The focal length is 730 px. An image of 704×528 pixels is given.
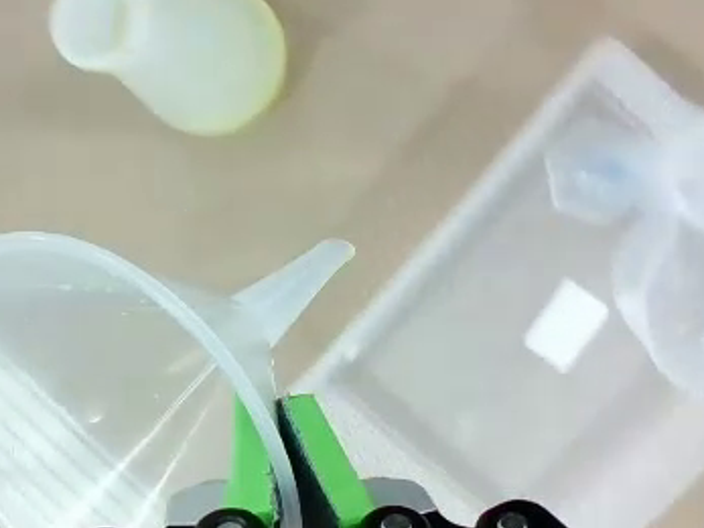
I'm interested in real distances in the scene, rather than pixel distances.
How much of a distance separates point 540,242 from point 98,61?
11.34 inches

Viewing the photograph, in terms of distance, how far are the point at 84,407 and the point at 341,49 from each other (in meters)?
0.334

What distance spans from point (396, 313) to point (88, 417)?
1.009 ft

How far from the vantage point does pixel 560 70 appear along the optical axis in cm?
44.5

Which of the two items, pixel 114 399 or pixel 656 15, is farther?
pixel 656 15

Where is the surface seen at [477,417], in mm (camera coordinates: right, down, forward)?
(86, 102, 484)

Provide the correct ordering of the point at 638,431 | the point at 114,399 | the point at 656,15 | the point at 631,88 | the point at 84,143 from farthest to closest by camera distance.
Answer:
the point at 84,143 > the point at 638,431 > the point at 656,15 > the point at 631,88 > the point at 114,399

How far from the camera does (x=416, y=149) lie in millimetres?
468

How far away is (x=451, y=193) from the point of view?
0.469 meters

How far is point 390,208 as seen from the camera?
476 millimetres

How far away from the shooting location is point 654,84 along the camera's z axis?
14.58 inches

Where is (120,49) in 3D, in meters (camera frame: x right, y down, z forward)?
(-0.105, -0.099, 0.318)

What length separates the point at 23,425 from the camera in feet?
0.618

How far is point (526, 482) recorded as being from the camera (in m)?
0.483

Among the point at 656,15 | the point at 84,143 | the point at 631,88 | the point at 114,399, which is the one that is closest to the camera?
the point at 114,399

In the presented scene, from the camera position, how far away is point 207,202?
19.53 inches

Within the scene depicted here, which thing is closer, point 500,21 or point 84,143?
point 500,21

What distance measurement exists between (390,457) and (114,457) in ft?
1.060

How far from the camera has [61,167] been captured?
51.1cm

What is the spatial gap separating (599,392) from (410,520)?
0.388 meters

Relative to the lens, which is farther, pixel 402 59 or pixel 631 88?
pixel 402 59

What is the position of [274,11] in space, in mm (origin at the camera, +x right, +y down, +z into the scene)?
(-49, -168, 470)

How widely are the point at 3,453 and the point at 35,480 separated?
12 millimetres
